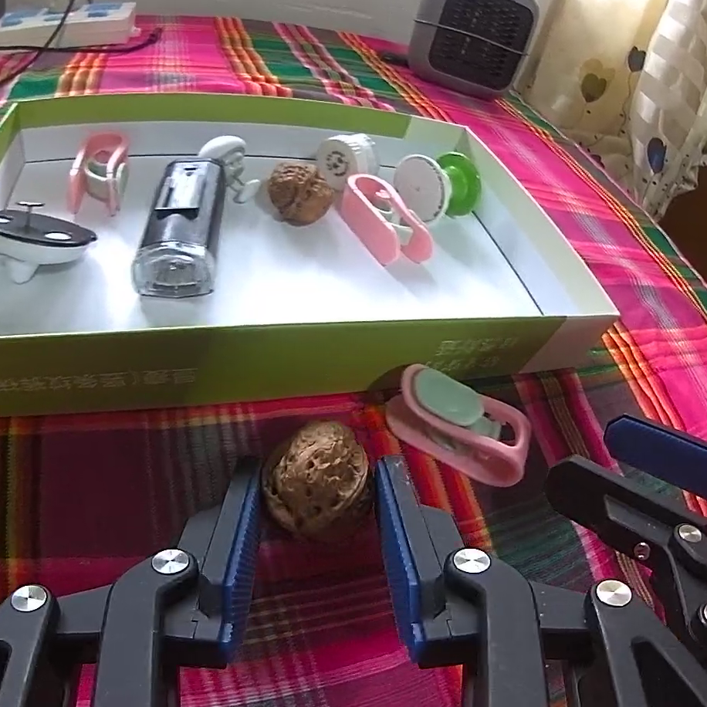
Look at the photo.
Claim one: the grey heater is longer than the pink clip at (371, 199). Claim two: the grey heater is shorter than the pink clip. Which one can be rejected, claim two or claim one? claim two
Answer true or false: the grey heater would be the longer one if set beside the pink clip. true
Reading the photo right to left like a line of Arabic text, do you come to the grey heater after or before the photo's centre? before
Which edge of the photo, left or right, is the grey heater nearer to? right
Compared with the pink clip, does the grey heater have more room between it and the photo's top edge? no
